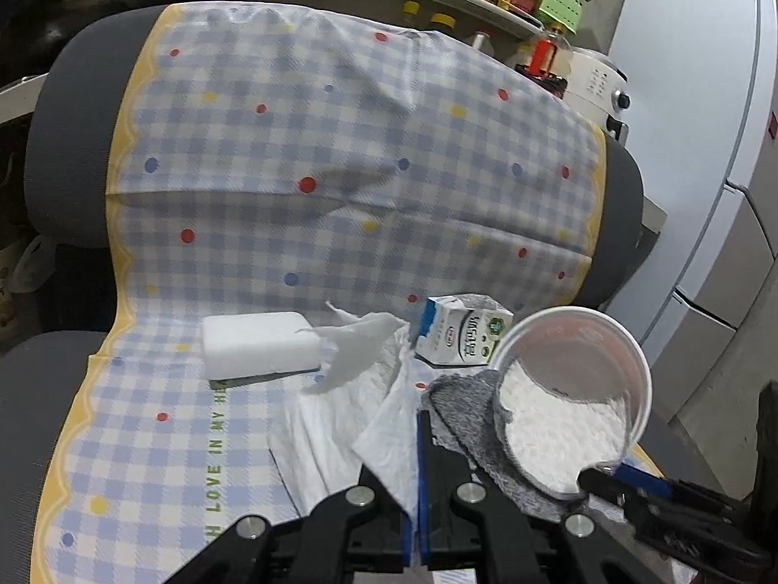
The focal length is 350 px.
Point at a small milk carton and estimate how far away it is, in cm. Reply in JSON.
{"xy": [462, 335], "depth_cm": 37.3}
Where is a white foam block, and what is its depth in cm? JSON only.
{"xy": [256, 347], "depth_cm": 26.1}
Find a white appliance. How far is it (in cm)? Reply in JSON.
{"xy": [597, 89], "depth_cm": 51.5}
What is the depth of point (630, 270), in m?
0.653
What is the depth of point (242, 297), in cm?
32.5
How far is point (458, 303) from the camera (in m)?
0.361
